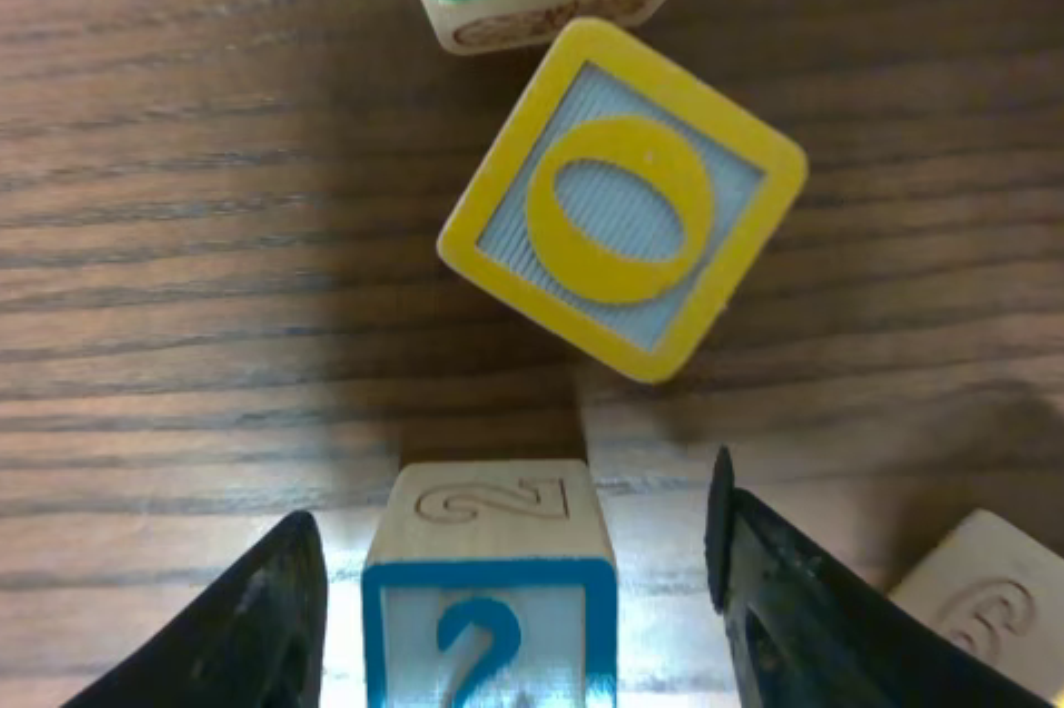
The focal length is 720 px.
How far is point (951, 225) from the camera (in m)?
0.105
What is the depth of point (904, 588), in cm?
11.1
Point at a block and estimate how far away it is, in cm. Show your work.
Location: (635, 185)
Endpoints: (545, 325), (698, 82)
Apparent span = sqrt((698 - 545)^2 + (325 - 82)^2) = 287 px
True span ≈ 2.9 cm
Depth = focal length * true span / apparent span = 720 * 2.9 / 287 = 7.3 cm
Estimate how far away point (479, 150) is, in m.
0.104
